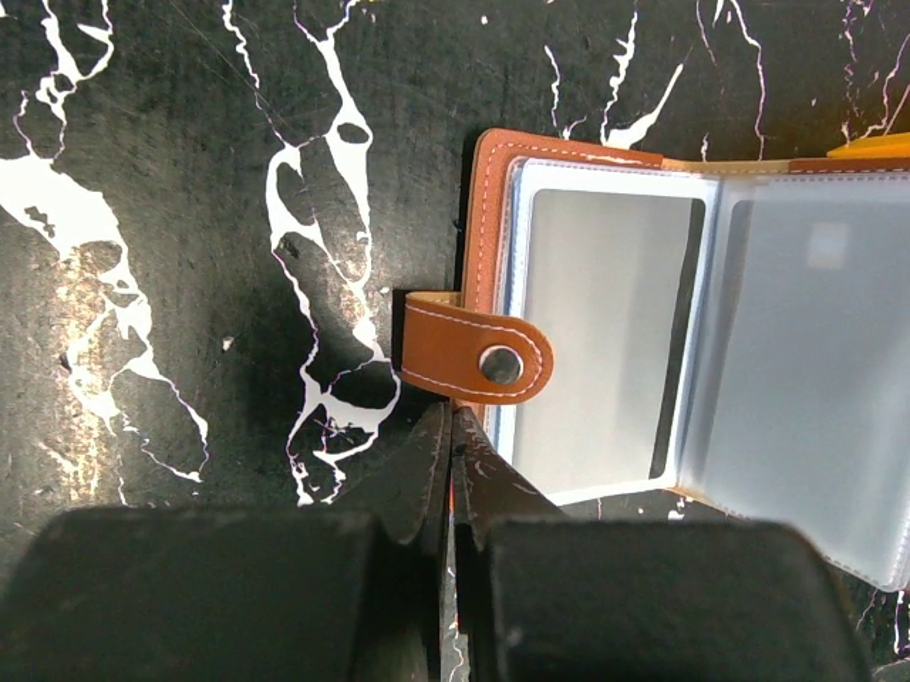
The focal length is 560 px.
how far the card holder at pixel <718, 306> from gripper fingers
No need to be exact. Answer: 84 mm away.
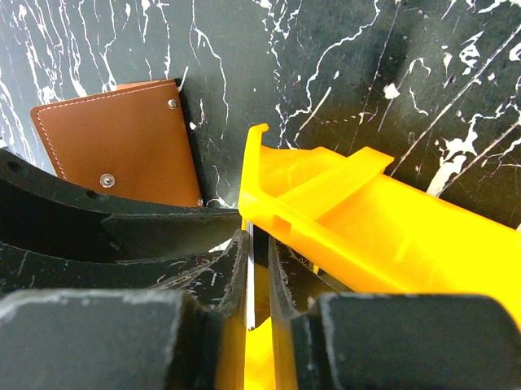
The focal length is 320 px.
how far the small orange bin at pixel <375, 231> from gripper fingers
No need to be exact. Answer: 61 mm away.
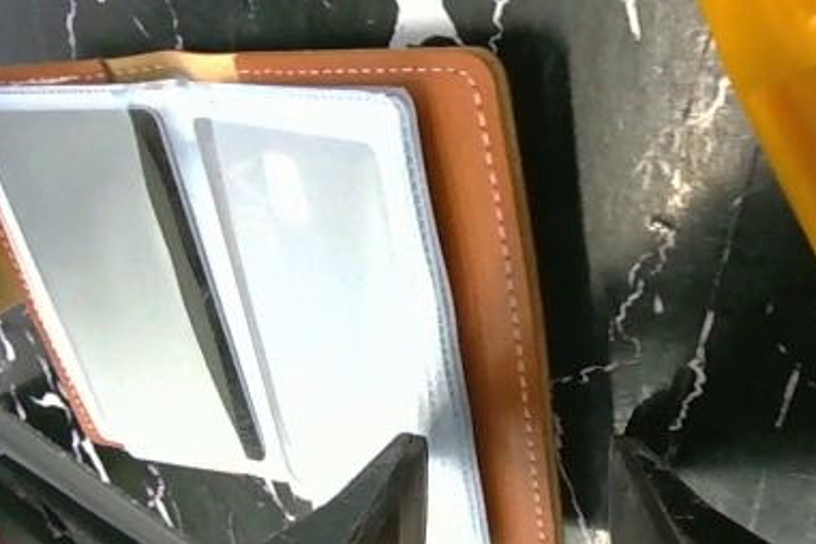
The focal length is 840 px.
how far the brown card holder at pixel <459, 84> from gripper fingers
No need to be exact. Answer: 65 mm away.
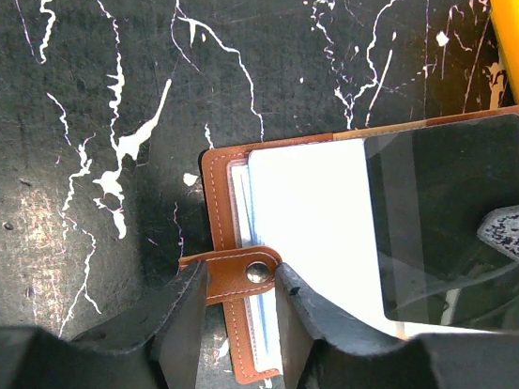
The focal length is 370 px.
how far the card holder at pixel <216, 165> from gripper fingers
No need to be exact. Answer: 43 mm away.
